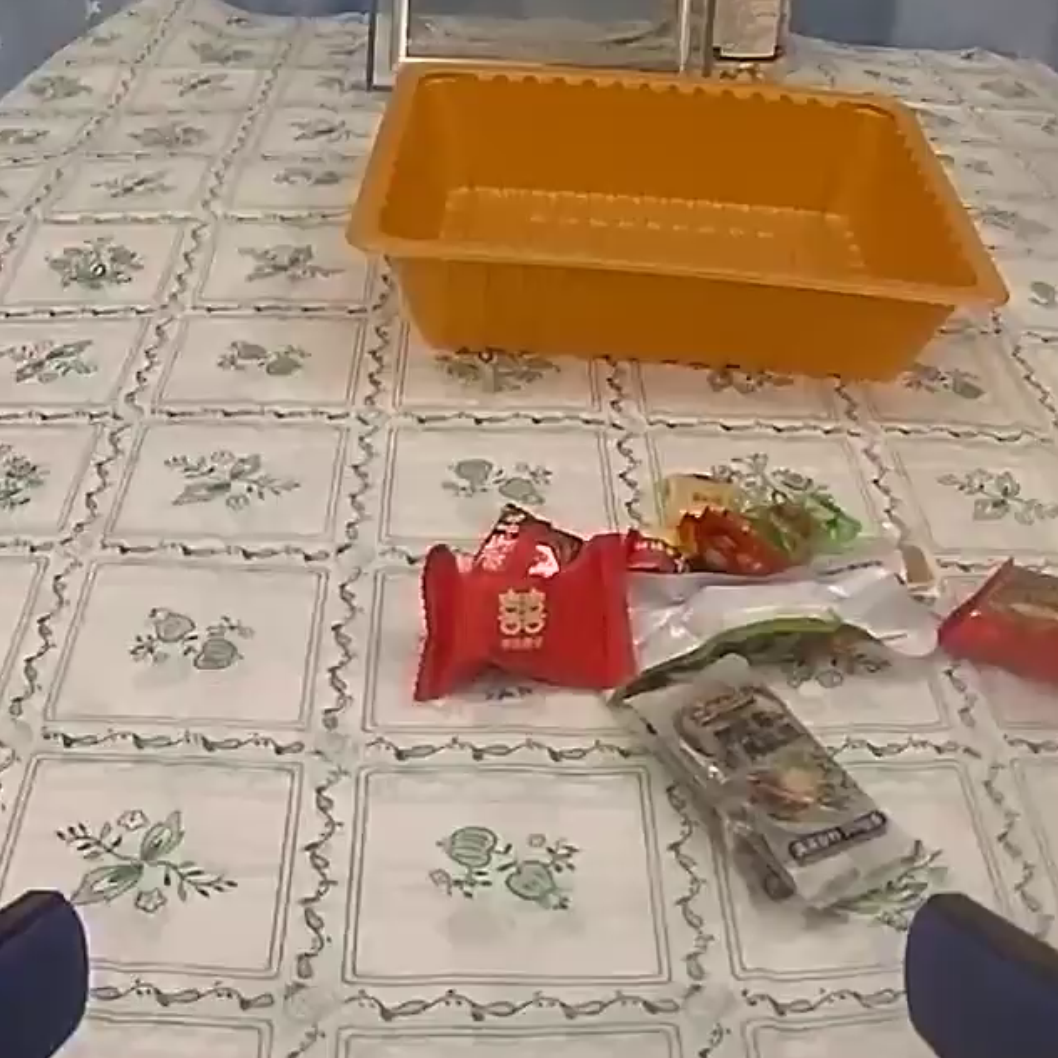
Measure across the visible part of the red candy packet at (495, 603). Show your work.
Physical span: about 6.2 cm
Edge pixels: (424, 607), (624, 596)
Apparent span = sqrt((624 - 424)^2 + (607 - 596)^2) = 200 px
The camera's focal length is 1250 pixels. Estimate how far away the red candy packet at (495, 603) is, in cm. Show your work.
Depth = focal length * physical span / apparent span = 1250 * 6.2 / 200 = 38.8 cm
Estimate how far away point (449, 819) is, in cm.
34.8
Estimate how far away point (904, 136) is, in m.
0.578
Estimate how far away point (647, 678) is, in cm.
36.8
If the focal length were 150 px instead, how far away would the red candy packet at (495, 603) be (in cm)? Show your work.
Depth = focal length * physical span / apparent span = 150 * 6.2 / 200 = 4.7 cm
